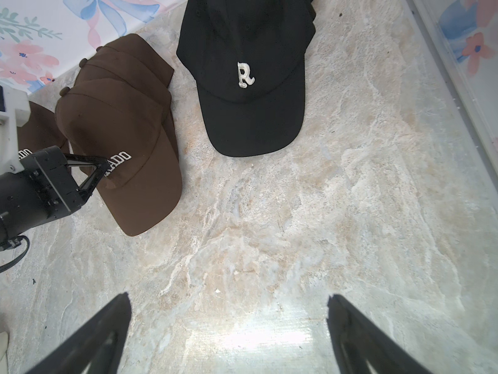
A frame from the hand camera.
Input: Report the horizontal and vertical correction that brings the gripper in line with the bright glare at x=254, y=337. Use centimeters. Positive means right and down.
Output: (3.2, 24.2)
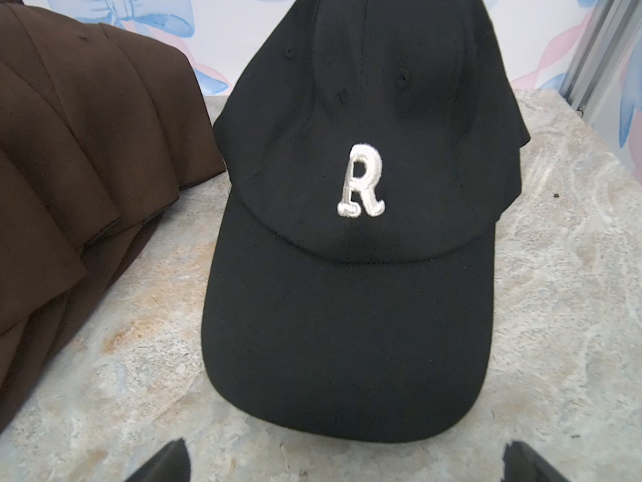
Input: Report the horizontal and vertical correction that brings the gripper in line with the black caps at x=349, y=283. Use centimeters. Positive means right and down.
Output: (-0.2, -0.4)
